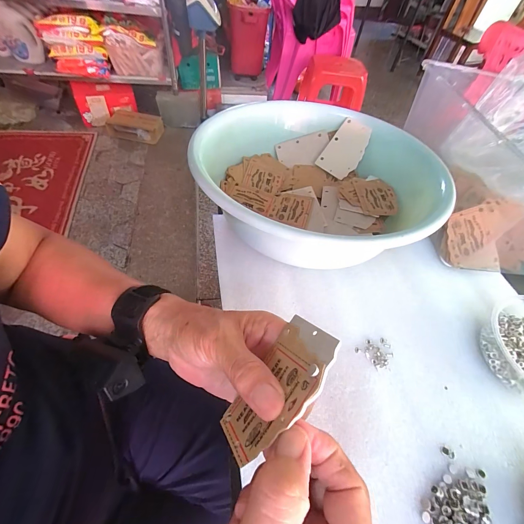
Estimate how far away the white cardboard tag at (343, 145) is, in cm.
41.6
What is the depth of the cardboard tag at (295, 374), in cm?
16.3
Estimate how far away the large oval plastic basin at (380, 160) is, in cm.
34.9
